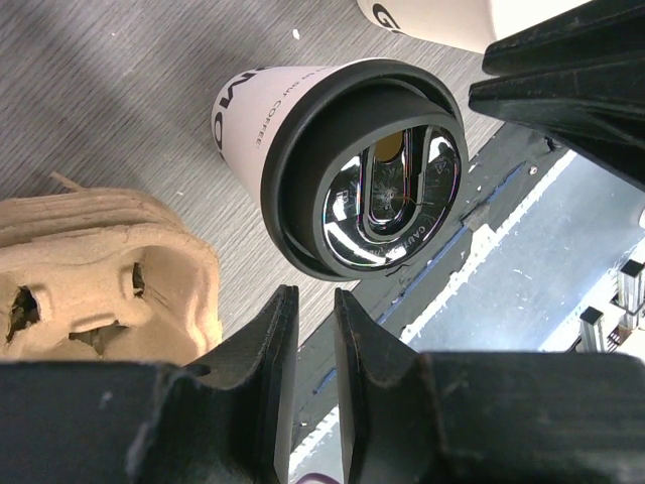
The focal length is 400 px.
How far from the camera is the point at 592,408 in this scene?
32mm

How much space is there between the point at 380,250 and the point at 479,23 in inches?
4.10

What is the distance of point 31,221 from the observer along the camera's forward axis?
0.15 m

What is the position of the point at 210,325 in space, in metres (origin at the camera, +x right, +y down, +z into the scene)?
(-0.054, 0.038, 0.187)

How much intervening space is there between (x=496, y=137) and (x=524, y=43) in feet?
0.85

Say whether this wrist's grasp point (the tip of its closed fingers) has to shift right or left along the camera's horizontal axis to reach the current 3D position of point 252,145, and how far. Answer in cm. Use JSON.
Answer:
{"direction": "left", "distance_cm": 2.3}

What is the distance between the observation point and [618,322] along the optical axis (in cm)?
80.3

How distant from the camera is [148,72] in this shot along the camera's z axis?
0.648ft

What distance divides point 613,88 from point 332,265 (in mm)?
96

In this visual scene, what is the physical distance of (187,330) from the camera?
0.612ft

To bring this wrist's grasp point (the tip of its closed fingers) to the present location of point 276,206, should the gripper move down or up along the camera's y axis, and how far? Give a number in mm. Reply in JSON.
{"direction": "up", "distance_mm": 31}

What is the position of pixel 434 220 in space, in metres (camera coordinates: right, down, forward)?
(0.046, -0.010, 0.165)

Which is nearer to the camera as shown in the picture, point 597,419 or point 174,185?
point 597,419

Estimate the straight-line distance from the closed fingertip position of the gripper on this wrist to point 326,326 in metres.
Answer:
0.21

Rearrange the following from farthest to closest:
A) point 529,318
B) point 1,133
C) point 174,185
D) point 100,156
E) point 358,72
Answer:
point 529,318 > point 174,185 > point 100,156 > point 1,133 > point 358,72

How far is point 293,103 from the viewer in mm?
132

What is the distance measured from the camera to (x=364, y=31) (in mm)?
249

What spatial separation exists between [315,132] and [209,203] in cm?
13.6

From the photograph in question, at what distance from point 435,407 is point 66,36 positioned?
21.6cm

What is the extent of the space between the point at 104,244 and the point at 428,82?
0.426 feet

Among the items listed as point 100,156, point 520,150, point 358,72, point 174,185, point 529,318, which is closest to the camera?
point 358,72

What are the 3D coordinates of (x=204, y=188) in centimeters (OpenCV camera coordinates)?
(-7.2, -3.4, 24.0)

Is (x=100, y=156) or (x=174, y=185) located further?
(x=174, y=185)

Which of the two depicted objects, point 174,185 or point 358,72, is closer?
point 358,72

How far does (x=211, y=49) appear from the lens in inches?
8.19

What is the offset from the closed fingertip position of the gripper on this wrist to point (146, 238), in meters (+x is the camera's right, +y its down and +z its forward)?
(-0.064, -0.020, 0.000)

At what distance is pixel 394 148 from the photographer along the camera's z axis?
0.459 feet
